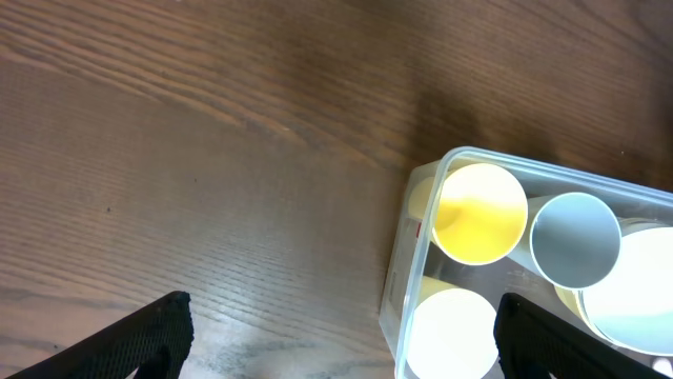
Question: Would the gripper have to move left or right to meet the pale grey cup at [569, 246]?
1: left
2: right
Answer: 2

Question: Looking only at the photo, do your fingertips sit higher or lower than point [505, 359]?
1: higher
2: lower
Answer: 1

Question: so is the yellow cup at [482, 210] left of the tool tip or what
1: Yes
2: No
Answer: 2

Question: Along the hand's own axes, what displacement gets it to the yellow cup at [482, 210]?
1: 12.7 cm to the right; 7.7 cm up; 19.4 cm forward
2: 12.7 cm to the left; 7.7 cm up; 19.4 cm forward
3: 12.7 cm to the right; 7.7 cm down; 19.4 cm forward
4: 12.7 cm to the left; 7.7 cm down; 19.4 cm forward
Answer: 3

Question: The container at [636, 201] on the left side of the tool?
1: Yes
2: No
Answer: 2

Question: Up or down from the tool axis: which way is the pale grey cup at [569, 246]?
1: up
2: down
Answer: 2

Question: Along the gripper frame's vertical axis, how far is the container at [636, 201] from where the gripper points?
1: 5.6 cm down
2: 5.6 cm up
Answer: 1

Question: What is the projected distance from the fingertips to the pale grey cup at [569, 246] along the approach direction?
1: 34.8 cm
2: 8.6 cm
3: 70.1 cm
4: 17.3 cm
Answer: 4

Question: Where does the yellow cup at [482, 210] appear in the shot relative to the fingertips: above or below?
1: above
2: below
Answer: 1

